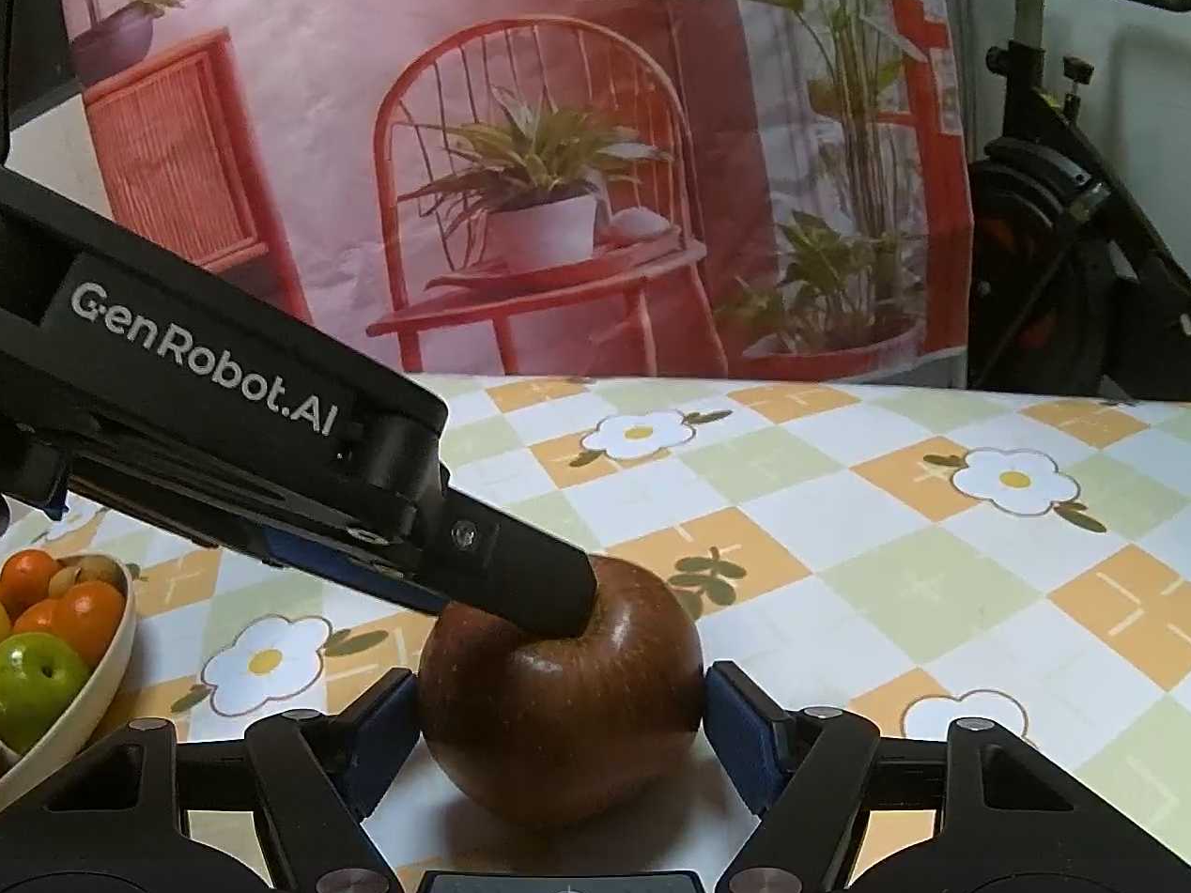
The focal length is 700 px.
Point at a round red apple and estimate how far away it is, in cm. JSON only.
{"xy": [548, 731], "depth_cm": 11.5}
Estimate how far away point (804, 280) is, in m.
0.937
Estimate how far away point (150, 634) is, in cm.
26.7
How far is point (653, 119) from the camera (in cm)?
78.8
